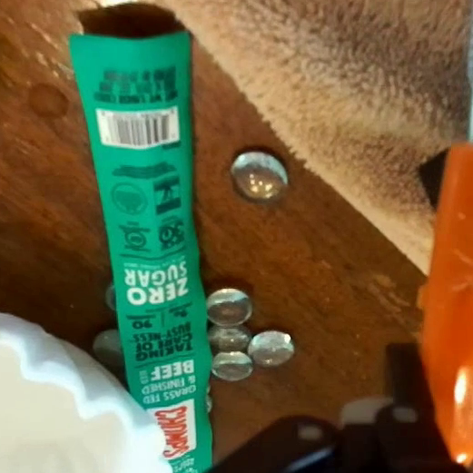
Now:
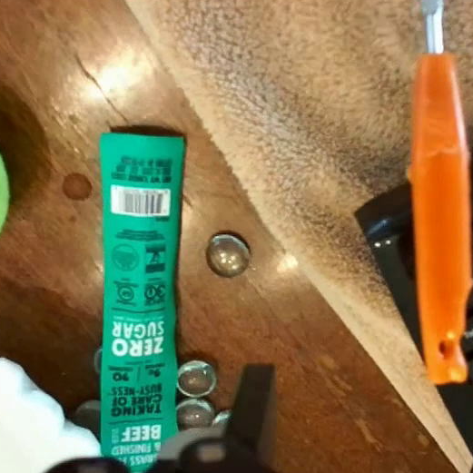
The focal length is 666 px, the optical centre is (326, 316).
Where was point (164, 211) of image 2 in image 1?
[172, 135]
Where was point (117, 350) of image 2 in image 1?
[134, 299]
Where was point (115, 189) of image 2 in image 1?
[103, 114]
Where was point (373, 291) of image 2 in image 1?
hidden
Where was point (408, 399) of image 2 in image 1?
hidden
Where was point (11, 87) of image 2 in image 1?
out of view
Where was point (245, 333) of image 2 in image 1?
[281, 258]
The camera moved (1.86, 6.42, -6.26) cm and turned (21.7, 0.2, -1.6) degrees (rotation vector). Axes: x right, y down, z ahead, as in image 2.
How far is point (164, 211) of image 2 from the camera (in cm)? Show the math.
Same point in image 1: (172, 135)
Lens distortion: small
With the camera's turn undone = (172, 135) rotated by (-21.7, -0.2, 1.6) degrees = (176, 388)
Shift in y = 388 − 211 = 177 px
Pixels from centre = 388 − 316 = 72 px
Depth = (focal length × move down − pixels from centre × move ahead) / shift = (666 × 6.42 − 72 × (-6.26)) / 177 = (4275.72 − (-450.72)) / 177 = 4726.44 / 177 = 26.7 cm
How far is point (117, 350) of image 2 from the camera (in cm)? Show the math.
Same point in image 1: (134, 299)
Lens distortion: small
With the camera's turn undone = (134, 299) rotated by (-21.7, -0.2, 1.6) degrees = (116, 556)
Shift in y = 556 − 350 = 206 px
Pixels from centre = 556 − 316 = 240 px
Depth = (focal length × move down − pixels from centre × move ahead) / shift = (666 × 6.42 − 240 × (-6.26)) / 206 = (4275.72 − (-1502.4)) / 206 = 5778.12 / 206 = 28.0 cm
